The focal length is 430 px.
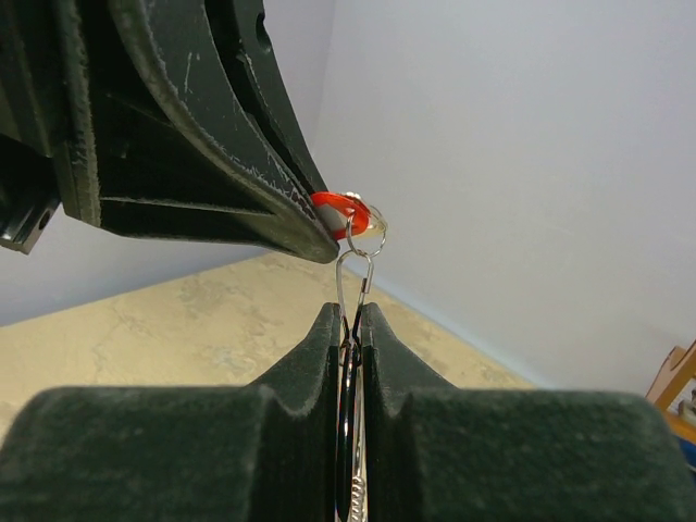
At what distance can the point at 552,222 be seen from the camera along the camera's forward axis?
63.0 centimetres

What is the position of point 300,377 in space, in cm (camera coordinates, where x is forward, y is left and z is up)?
(8.3, 1.1, -2.2)

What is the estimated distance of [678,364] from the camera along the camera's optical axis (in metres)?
0.423

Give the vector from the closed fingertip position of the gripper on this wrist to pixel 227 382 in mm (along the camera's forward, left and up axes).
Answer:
(415, 168, -137)

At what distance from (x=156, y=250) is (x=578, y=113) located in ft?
2.290

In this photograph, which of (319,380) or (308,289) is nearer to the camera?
(319,380)

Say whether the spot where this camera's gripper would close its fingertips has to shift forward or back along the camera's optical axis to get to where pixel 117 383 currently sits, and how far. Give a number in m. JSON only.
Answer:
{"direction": "forward", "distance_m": 0.382}

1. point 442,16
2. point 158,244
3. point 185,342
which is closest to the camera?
point 185,342

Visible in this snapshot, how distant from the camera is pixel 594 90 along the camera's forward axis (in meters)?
0.555

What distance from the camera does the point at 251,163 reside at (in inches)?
4.26

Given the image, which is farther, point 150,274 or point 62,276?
point 150,274

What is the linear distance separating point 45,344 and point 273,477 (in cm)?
67.4

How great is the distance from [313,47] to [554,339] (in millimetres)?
676

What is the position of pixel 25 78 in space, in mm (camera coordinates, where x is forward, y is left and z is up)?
(68, 53, 30)

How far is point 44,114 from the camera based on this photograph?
7.7 centimetres

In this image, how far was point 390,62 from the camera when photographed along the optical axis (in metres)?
0.753

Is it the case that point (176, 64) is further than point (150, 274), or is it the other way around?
point (150, 274)

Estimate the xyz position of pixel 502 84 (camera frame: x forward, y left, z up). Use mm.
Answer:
(632, -220, 272)

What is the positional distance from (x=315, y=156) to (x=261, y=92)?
2.774ft

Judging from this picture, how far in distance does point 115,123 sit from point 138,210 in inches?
1.64

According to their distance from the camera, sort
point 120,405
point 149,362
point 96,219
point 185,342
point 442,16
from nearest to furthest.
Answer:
point 120,405 < point 96,219 < point 149,362 < point 185,342 < point 442,16

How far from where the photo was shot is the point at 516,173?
650mm

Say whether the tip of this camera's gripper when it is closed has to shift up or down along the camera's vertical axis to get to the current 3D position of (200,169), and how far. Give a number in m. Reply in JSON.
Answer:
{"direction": "up", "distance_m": 0.043}

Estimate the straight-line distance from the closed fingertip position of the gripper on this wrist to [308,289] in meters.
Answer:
0.659

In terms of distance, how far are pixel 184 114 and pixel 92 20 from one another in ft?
0.065

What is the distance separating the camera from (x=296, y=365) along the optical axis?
0.294ft

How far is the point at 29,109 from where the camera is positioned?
7.3 cm
